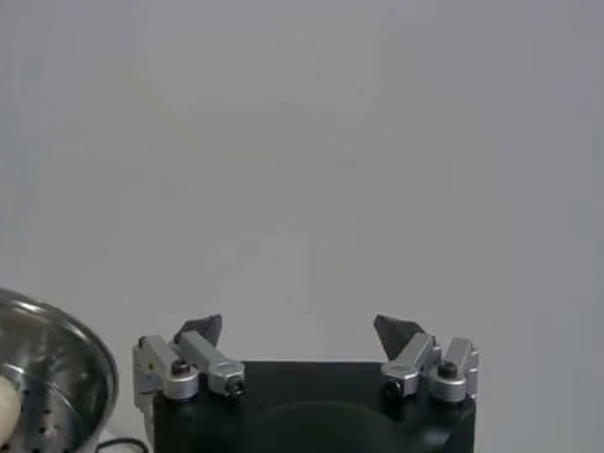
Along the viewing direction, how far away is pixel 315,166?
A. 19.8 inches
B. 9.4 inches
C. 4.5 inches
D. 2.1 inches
A

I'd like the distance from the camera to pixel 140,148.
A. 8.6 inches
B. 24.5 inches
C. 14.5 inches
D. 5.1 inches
B

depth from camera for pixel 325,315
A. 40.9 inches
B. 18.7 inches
B

